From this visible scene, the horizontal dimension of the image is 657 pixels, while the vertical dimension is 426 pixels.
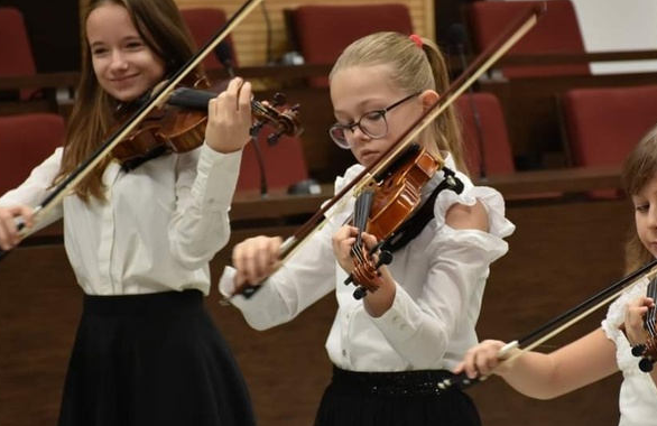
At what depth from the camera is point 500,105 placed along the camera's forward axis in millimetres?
8847

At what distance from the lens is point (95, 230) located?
4321 mm

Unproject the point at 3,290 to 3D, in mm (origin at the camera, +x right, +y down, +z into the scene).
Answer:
(-668, 160, 5943)

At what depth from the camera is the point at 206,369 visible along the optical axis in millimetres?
4385

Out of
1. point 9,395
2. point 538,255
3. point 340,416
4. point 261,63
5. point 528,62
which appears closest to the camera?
point 340,416

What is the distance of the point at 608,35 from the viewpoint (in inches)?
481

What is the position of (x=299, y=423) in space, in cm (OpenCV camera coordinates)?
(-6, 47, 647)

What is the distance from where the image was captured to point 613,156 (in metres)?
8.74

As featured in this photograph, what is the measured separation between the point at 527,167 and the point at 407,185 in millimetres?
5666

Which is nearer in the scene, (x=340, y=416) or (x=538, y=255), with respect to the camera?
(x=340, y=416)

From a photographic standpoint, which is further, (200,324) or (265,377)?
(265,377)

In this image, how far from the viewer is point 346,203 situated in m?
3.88

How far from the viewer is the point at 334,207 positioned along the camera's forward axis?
3.63m

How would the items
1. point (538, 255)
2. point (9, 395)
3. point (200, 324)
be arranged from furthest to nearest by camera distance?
point (538, 255) > point (9, 395) > point (200, 324)

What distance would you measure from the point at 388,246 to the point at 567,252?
350cm

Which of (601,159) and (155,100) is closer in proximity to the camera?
(155,100)

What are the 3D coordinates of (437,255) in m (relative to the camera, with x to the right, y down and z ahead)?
(0.14, 0.05, 3.64)

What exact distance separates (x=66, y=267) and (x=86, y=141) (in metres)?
1.73

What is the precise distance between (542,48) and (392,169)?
701cm

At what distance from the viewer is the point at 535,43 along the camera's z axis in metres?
10.4

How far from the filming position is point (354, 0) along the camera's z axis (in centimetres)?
1124

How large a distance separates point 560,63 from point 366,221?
5.57 meters

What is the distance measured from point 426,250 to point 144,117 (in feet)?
2.03
